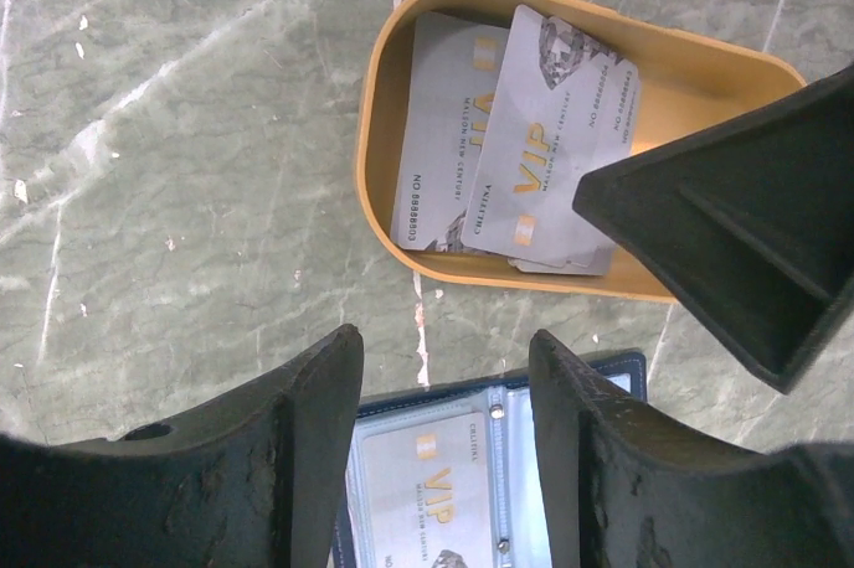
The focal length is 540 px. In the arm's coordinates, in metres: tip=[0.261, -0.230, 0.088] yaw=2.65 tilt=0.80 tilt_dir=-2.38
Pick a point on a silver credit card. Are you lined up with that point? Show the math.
Silver credit card: pixel (426, 463)
Where the gripper would land if lowered vertically: (392, 289)
Gap right in the picture ≈ 0.013 m
Gap up in the picture ≈ -0.075 m
Picture right, in the arm's axes = (cos(yaw), sin(yaw)) = (cos(2.65), sin(2.65)) = (-0.882, 0.472)
Picture up, in the arm's axes = (-sin(yaw), cos(yaw)) = (-0.472, -0.882)
Move = gap right × picture right + gap up × picture up = 0.013 × (-0.882, 0.472) + (-0.075) × (-0.472, -0.882) = (0.024, 0.072) m
New position = tip + move = (0.261, -0.230) + (0.024, 0.072) = (0.285, -0.158) m
Length of the move = √(0.024² + 0.072²) = 0.076 m
Lined up (within 0.02 m)? 0.076 ≥ 0.02, so no
